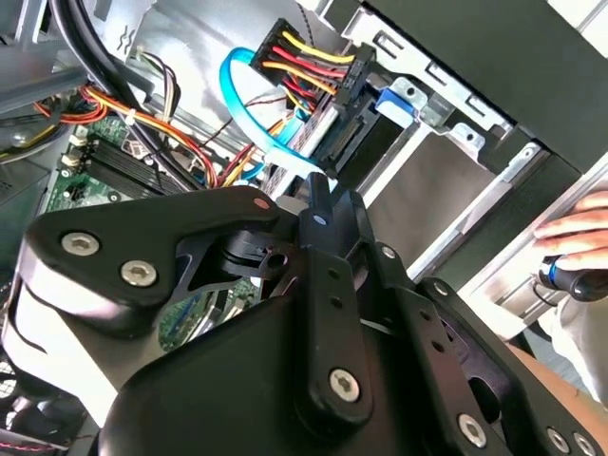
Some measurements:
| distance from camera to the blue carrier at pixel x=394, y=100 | 16.0 cm |
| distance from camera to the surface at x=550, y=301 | 41.6 cm |
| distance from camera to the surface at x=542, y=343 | 88.6 cm |
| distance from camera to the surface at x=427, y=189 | 25.7 cm |
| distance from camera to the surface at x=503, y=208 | 17.0 cm |
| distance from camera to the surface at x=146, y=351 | 6.9 cm |
